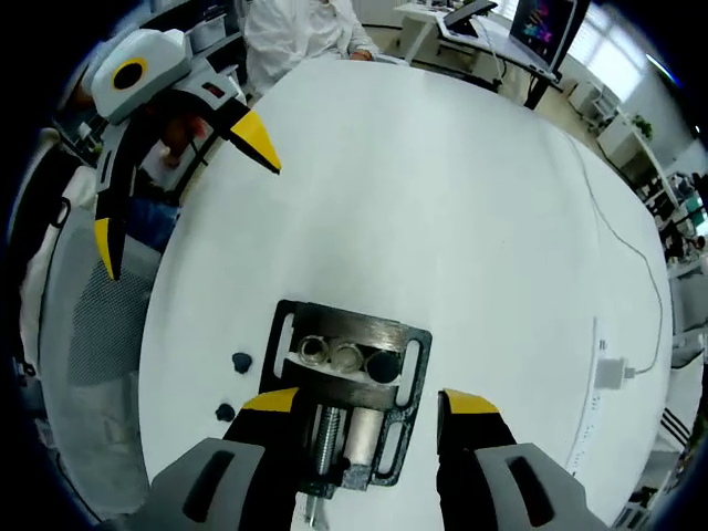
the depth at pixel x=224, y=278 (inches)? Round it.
Somewhere near 8in.
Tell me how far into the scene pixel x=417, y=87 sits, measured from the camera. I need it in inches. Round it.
Looks like 12in.
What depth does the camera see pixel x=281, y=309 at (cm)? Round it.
19cm or so.
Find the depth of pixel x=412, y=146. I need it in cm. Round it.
25cm or so.
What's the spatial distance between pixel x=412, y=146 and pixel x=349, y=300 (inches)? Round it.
Looks like 8in.
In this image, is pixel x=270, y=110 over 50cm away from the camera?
No.
